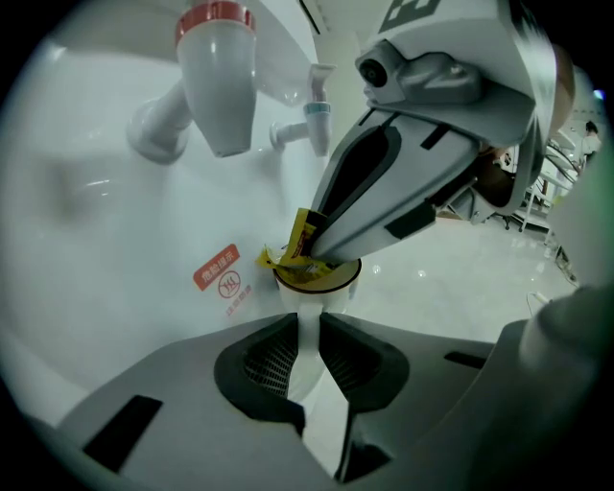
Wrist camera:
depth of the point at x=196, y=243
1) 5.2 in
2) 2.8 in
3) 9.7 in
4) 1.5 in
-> 2) 2.8 in
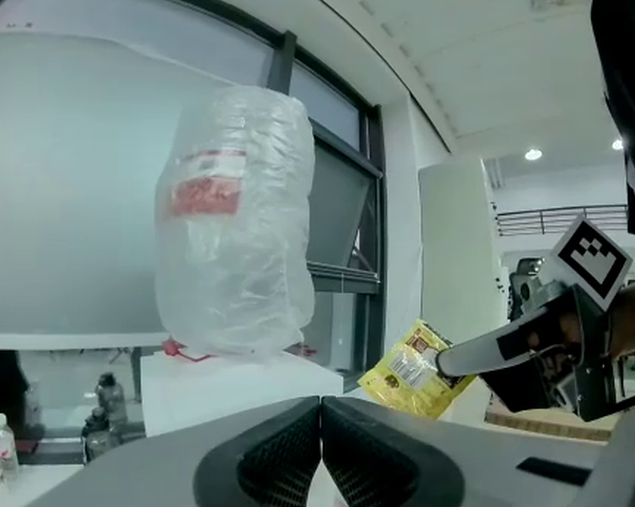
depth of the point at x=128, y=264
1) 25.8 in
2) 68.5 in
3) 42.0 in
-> 1) 25.8 in
